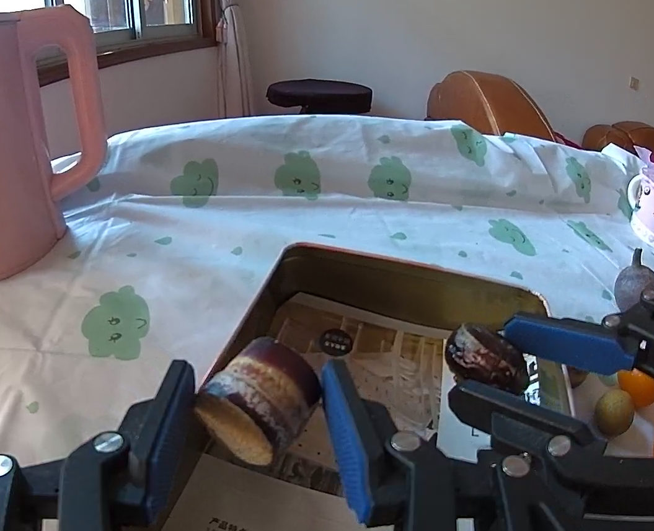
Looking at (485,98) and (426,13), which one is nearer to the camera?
(485,98)

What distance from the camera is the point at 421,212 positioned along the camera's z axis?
0.353 m

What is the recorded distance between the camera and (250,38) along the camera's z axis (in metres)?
2.157

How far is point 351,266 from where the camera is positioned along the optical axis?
0.209 metres

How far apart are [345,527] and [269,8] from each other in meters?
2.634

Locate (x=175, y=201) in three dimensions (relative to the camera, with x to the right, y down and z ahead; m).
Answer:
(-0.133, -0.058, 0.314)

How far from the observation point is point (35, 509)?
5.0 centimetres

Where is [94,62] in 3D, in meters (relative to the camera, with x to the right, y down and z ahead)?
(-0.178, -0.168, 0.231)

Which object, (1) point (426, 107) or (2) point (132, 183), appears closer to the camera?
(2) point (132, 183)

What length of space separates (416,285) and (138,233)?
8.72 inches

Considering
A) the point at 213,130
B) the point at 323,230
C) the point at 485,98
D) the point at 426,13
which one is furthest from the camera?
the point at 426,13

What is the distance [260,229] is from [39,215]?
0.188 metres

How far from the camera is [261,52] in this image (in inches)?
86.99

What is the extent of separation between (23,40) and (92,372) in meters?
0.249

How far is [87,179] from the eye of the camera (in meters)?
0.271

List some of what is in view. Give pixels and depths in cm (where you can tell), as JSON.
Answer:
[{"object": "pink kettle", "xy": [2, 149], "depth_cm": 19.5}, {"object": "green fruit", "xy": [615, 412]}, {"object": "shallow gold tin tray", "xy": [299, 257], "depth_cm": 21.1}]

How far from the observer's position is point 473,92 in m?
1.344

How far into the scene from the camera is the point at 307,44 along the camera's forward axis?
7.096ft
